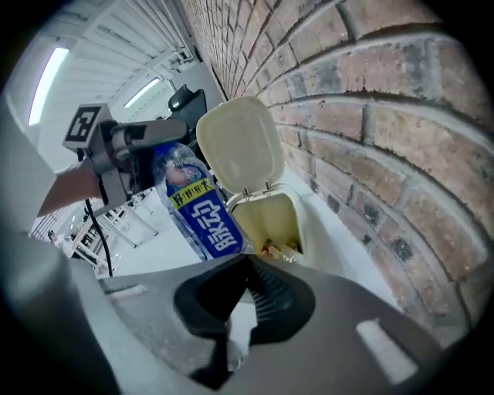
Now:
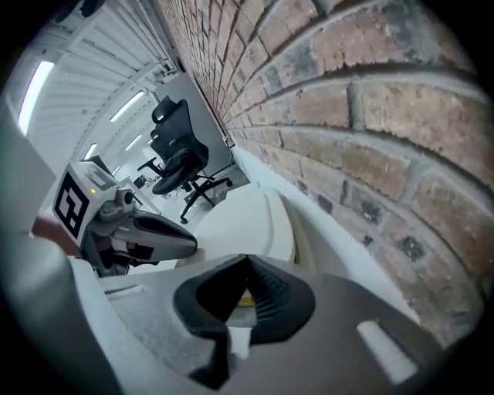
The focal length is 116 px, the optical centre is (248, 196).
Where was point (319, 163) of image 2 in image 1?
[331, 167]
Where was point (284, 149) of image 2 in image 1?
[301, 149]
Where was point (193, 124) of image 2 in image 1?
hidden
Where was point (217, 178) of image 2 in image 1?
hidden
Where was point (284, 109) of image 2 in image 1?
[305, 114]
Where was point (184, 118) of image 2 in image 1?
[200, 108]
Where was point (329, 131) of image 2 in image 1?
[344, 141]
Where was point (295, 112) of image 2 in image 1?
[315, 118]
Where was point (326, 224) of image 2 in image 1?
[332, 222]
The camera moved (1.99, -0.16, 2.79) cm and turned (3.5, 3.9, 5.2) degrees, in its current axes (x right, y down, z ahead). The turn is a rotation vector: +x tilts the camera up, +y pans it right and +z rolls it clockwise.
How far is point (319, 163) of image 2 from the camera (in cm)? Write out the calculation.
In image 1: (331, 167)
Lens distortion: too large to triangulate
Depth ≈ 17.8 cm
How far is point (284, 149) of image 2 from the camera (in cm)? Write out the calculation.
In image 1: (301, 149)
Lens distortion: too large to triangulate
Depth ≈ 26.9 cm
